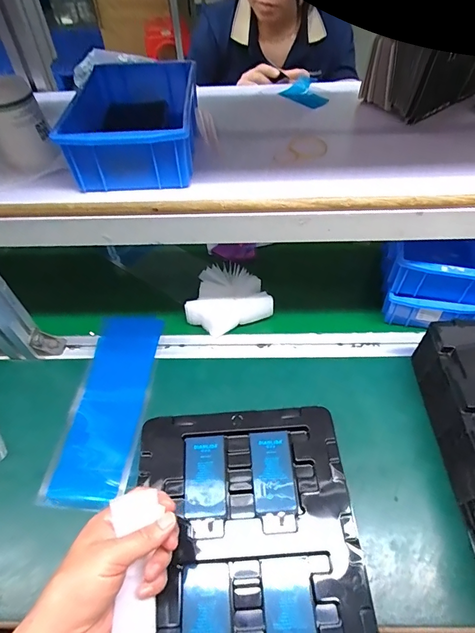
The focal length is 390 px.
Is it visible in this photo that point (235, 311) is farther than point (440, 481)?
Yes

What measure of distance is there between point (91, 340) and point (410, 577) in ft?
1.60

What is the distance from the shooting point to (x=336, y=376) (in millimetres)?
492

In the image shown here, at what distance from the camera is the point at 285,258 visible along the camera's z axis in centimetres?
70.2

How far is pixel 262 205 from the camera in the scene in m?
0.40

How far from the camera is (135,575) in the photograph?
315 millimetres

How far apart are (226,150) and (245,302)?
0.21 metres

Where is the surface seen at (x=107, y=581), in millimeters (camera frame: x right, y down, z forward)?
(-92, 188, 273)

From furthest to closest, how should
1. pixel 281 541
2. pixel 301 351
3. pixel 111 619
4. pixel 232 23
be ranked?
pixel 232 23 → pixel 301 351 → pixel 281 541 → pixel 111 619

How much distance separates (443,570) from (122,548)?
0.32m

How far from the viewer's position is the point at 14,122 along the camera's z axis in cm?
40.5

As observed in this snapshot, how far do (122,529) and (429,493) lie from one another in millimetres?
328

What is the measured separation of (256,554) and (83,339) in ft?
1.24

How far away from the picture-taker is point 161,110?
1.623 feet

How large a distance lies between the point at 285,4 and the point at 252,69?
8.47 inches

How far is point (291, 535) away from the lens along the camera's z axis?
1.255 feet

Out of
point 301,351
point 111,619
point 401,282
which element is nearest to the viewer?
point 111,619

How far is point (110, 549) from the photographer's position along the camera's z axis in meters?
0.28

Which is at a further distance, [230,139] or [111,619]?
[230,139]

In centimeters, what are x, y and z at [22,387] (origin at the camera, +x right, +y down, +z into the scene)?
(-29.2, 9.6, 52.5)

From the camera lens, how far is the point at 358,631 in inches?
13.02

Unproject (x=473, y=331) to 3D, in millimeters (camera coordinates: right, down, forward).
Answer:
(280, 18, 457)

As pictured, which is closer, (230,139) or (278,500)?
(278,500)
